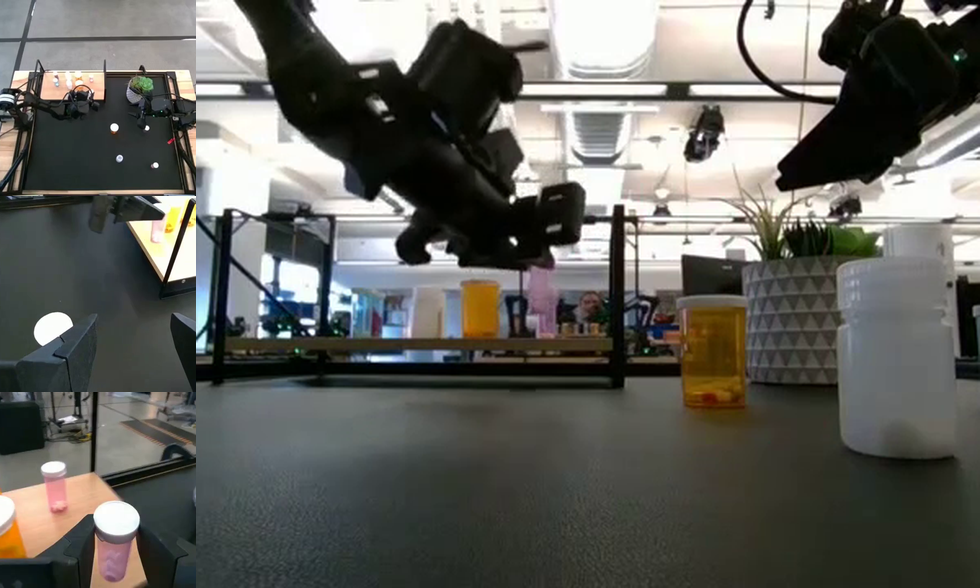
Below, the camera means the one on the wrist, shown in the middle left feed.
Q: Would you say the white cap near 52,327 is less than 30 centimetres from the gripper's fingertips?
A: yes
